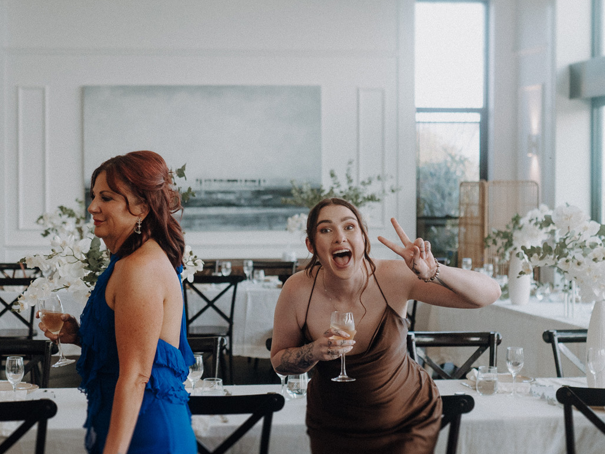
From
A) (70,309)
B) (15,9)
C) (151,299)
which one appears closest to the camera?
(151,299)

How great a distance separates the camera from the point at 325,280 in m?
3.48

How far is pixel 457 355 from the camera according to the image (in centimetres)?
813

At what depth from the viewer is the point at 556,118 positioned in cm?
1097

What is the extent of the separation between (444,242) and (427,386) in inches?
329

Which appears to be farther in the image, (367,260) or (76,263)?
(76,263)

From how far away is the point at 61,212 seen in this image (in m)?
7.31

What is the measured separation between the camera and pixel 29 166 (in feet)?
35.0

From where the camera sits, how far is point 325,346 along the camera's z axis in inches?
125

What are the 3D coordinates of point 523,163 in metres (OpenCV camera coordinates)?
(2.34, -0.68, 11.65)

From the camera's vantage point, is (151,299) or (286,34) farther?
(286,34)

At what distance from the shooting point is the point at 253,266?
933 cm

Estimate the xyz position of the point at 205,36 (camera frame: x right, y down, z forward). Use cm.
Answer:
(-103, -202, 1099)

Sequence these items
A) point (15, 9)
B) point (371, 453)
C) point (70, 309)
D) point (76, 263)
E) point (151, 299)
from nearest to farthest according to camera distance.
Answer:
point (151, 299) < point (371, 453) < point (76, 263) < point (70, 309) < point (15, 9)

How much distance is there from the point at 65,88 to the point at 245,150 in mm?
2010

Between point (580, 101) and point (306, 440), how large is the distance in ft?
26.3

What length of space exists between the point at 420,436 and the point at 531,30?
28.5 feet

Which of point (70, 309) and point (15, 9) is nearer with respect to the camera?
point (70, 309)

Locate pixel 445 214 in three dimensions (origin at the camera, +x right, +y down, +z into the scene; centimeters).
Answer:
(153, -14, 1169)

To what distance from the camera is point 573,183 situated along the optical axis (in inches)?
436

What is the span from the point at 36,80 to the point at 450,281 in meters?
8.12

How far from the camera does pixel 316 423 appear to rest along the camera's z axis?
3469 millimetres

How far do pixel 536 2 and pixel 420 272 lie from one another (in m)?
8.58
